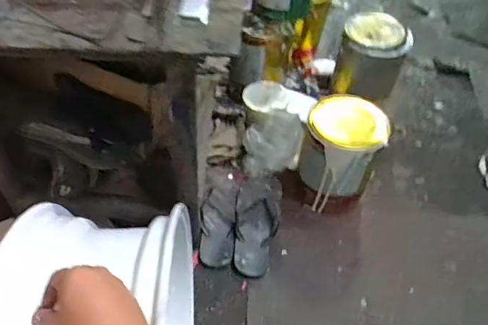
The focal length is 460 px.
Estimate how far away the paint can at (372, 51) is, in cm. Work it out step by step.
Opposite edges: (383, 12), (363, 98)
True size ≈ 22.5 cm
Apparent size = √((383 − 363)² + (98 − 12)²) = 88 px
Depth = focal length × true size ÷ apparent size = 460 × 22.5 ÷ 88 = 117.6 cm
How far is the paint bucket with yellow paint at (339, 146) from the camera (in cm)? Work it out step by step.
Opposite edges: (322, 98), (322, 212)
True size ≈ 24.5 cm
Apparent size = 212 − 98 = 114 px
Depth = focal length × true size ÷ apparent size = 460 × 24.5 ÷ 114 = 98.9 cm
